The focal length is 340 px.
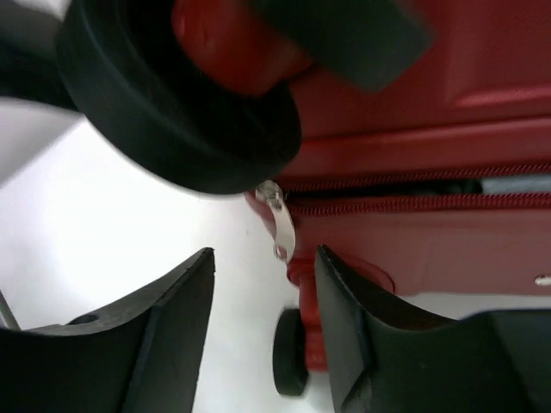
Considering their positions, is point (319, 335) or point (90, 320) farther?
point (319, 335)

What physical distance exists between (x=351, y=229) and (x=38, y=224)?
45.7 cm

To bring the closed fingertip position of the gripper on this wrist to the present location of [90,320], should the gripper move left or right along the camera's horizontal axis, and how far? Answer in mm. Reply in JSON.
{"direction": "left", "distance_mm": 35}

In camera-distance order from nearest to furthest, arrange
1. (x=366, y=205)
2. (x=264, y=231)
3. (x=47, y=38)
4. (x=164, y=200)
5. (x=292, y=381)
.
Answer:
(x=47, y=38), (x=366, y=205), (x=292, y=381), (x=264, y=231), (x=164, y=200)

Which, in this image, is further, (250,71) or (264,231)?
(264,231)

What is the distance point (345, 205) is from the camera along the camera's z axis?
0.158m

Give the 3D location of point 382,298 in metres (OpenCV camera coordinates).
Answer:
(0.027, 0.023, 0.087)

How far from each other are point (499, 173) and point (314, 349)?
0.484 feet

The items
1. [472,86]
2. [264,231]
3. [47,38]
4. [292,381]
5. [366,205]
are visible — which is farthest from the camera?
[264,231]

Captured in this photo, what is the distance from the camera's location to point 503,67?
0.343 ft

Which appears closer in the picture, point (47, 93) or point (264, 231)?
point (47, 93)

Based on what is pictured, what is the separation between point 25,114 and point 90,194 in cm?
29.5

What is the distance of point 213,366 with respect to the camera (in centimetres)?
26.3

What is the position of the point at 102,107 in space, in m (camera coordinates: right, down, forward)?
(-0.032, -0.019, 0.062)

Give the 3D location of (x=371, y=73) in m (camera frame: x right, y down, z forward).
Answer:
(0.018, -0.026, 0.064)

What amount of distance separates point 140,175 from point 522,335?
46.4 centimetres

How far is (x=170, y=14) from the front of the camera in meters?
0.066

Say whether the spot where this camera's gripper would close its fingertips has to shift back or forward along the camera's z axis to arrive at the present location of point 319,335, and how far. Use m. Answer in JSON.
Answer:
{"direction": "forward", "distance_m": 0.070}

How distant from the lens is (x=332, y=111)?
0.411 feet

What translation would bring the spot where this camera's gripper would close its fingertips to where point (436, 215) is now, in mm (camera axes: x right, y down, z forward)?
(76, -16, 1)

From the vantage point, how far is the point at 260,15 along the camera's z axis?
0.060 meters

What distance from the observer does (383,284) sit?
0.213m

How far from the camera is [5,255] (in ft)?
1.426

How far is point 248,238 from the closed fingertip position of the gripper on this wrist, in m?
0.179

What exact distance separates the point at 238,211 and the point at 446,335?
12.52 inches

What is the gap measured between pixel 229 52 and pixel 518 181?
0.127 metres

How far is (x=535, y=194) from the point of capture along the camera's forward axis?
0.136 metres
